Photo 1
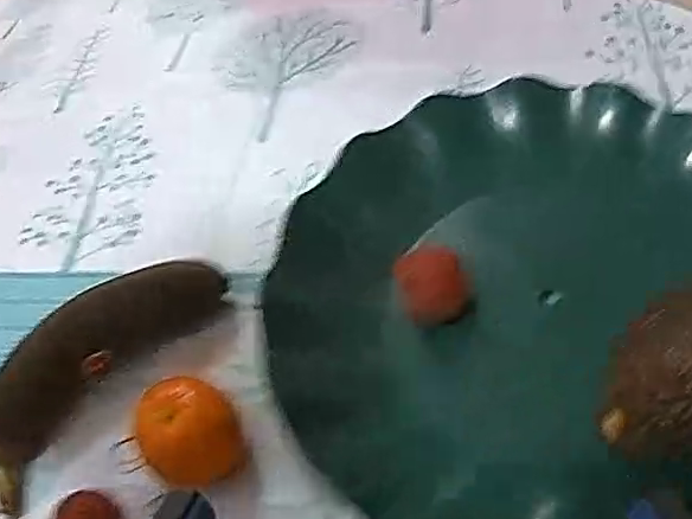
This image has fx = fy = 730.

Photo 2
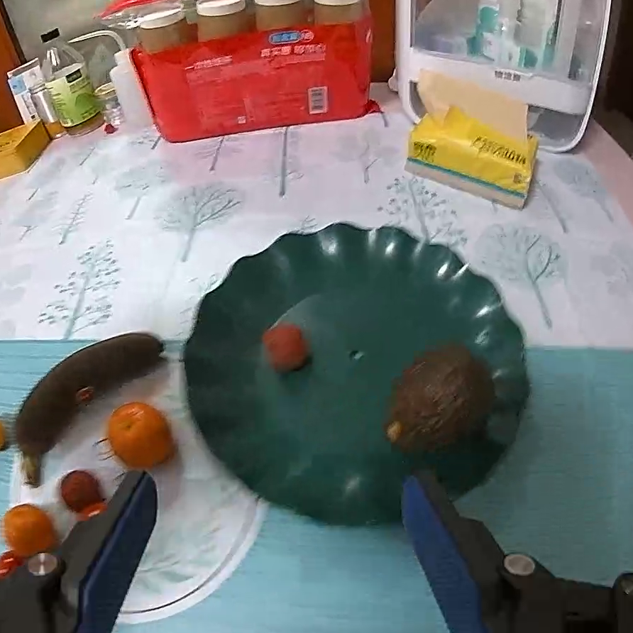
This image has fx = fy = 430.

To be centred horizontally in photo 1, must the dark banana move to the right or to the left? right
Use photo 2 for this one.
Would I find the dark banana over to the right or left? left
